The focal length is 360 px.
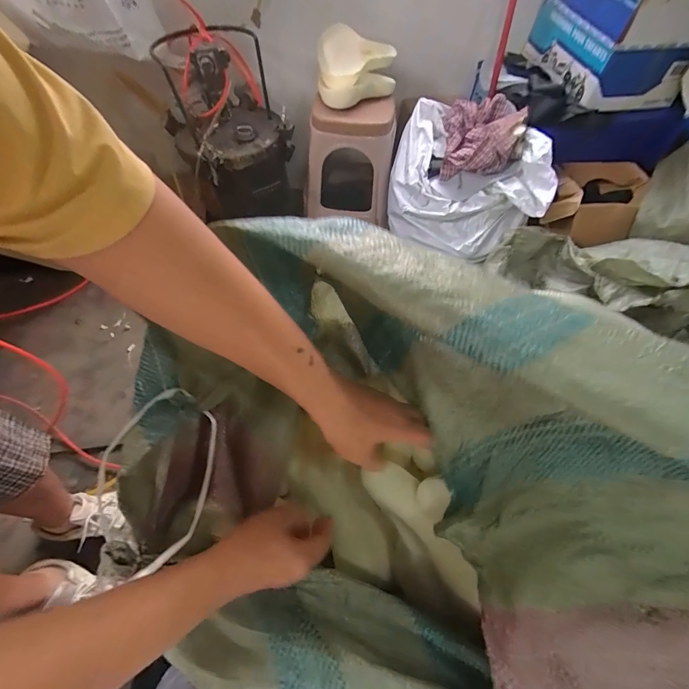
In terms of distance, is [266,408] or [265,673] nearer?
[265,673]

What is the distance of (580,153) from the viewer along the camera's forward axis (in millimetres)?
1248

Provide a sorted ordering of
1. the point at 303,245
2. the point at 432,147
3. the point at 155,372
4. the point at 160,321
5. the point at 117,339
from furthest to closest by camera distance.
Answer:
1. the point at 432,147
2. the point at 117,339
3. the point at 155,372
4. the point at 303,245
5. the point at 160,321

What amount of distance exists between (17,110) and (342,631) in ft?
1.553

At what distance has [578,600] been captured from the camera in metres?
0.307

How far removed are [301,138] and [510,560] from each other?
134.4cm

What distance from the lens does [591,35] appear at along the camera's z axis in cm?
109.3

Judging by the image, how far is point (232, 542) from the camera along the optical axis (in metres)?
0.290

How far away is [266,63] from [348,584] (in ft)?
4.881

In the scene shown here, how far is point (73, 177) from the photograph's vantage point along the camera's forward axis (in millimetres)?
195

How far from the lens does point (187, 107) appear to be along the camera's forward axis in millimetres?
1080

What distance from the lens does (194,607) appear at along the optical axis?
0.257m

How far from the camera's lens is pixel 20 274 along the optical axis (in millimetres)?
1113

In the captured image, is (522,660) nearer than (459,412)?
Yes

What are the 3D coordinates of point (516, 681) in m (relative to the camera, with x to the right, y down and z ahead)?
(0.138, 0.272, 0.284)

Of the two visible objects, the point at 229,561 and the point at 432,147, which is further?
the point at 432,147

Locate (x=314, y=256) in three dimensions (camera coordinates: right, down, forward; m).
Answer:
(-0.027, -0.076, 0.315)

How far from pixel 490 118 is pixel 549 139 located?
19.2 centimetres

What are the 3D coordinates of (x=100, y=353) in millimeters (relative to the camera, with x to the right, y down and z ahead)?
(-691, 26, 1006)

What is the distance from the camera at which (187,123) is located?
1108mm

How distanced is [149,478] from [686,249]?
1353mm

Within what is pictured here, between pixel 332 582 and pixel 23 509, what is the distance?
23.08 inches

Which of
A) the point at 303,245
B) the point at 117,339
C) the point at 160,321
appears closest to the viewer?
the point at 160,321
